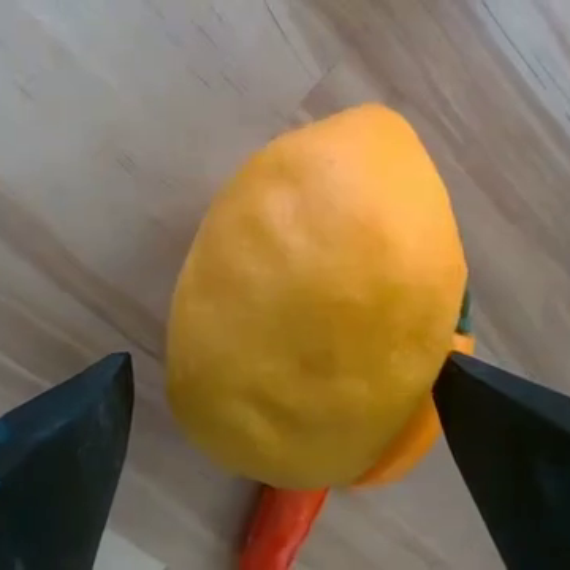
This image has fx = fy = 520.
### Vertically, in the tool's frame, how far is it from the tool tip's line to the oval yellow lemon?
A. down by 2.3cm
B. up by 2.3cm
B

